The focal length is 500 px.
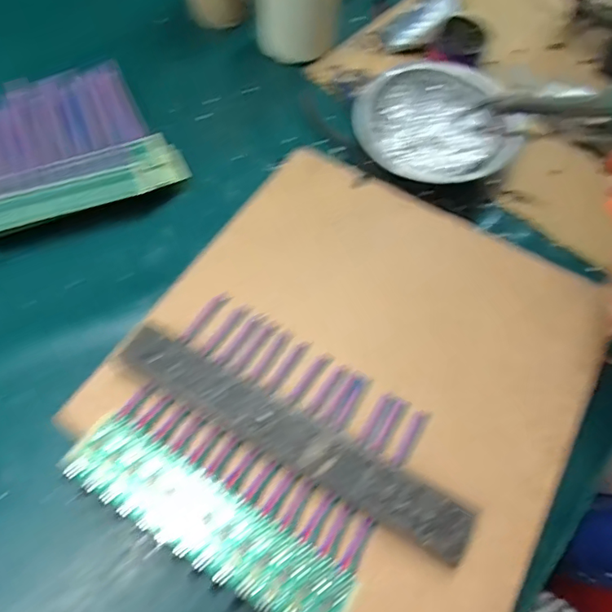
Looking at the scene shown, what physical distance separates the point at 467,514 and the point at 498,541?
27 mm

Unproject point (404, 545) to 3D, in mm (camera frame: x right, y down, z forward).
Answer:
(51, 124, 259)

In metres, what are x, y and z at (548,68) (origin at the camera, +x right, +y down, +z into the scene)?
(0.259, -0.254, 0.535)

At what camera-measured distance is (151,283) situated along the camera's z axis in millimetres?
365

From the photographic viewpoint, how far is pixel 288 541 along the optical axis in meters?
0.258

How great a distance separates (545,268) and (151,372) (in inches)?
10.22

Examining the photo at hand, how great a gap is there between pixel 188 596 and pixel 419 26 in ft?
1.621

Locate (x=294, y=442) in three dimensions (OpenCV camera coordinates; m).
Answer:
(-0.006, 0.072, 0.268)

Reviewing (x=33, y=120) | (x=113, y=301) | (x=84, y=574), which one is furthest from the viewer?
(x=33, y=120)

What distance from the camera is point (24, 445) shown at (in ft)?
0.998

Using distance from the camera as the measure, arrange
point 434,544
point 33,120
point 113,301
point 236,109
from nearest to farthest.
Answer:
1. point 434,544
2. point 113,301
3. point 33,120
4. point 236,109

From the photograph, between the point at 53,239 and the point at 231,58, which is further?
the point at 231,58

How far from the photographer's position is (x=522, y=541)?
267 mm

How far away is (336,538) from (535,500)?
4.46 inches

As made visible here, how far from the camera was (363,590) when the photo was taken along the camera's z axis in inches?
9.80

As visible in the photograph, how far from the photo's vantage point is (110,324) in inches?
13.62

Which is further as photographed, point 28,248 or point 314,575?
point 28,248

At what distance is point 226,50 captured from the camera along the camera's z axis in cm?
48.7

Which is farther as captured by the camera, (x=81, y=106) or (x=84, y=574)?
(x=81, y=106)

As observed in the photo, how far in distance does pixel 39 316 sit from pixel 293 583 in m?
0.238

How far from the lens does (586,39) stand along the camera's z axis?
480 millimetres

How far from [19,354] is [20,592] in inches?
5.51

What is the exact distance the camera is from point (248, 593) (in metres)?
0.243
